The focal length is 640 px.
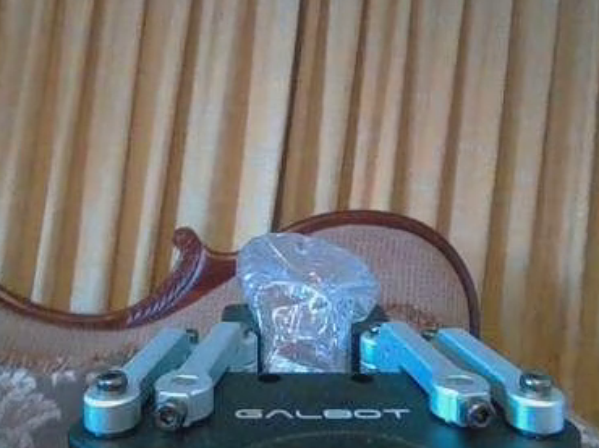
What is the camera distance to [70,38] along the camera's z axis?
7.135 ft

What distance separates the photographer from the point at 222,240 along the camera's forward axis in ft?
7.309

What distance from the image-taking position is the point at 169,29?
7.214 feet

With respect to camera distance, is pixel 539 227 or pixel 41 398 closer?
pixel 41 398

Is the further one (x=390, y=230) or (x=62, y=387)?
(x=390, y=230)

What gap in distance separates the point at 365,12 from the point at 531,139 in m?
0.768

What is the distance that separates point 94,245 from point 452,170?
4.297 feet

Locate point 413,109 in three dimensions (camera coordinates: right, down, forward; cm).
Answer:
(41.7, -42.3, 231.0)

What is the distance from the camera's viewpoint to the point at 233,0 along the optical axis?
7.247 ft

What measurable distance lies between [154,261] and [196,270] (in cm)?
56.2

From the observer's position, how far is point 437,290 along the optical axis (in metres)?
1.693

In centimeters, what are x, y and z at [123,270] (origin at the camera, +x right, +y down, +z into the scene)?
(-61.8, 16.3, 222.2)

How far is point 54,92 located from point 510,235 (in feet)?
5.632

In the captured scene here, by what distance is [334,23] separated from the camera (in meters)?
2.261

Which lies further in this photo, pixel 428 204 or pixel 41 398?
pixel 428 204

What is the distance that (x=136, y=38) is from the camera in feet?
7.183

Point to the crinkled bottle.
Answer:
[308,300]

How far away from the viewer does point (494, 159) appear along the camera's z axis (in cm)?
231.3
